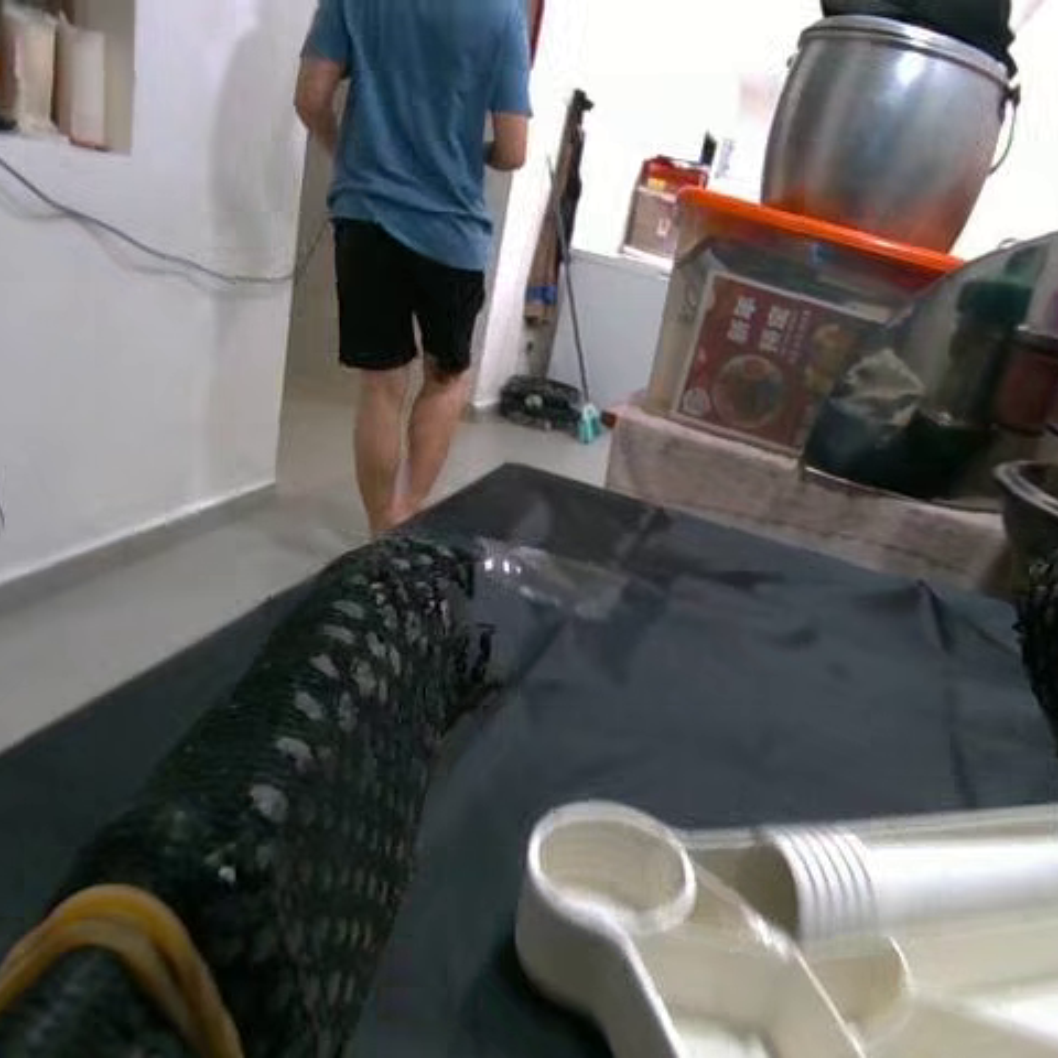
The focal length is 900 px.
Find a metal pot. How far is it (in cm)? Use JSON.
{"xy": [891, 109], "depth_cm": 105.8}
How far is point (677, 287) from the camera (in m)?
1.129
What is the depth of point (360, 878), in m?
0.069
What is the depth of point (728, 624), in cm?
57.0
